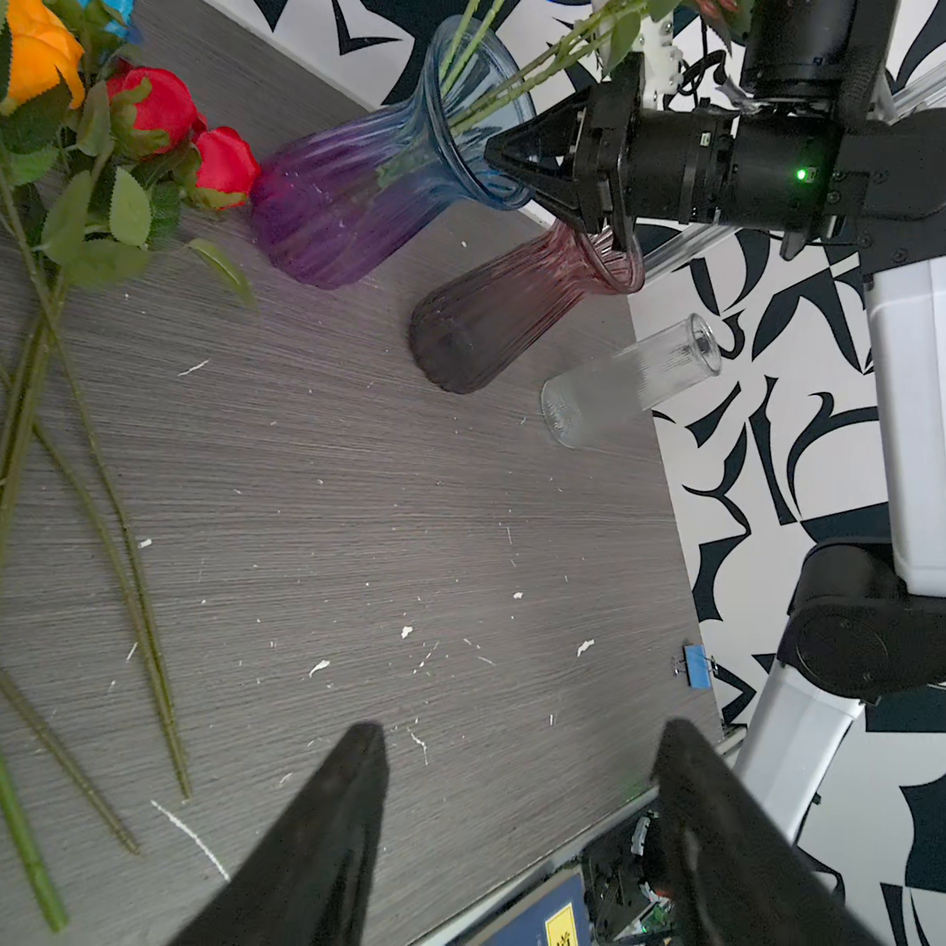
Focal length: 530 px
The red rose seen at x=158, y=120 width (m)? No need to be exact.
0.05 m
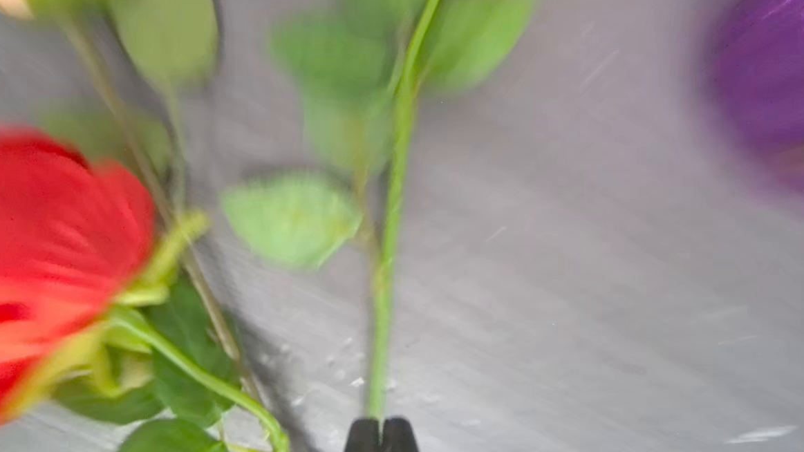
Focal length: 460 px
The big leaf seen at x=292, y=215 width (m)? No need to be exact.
0.05 m
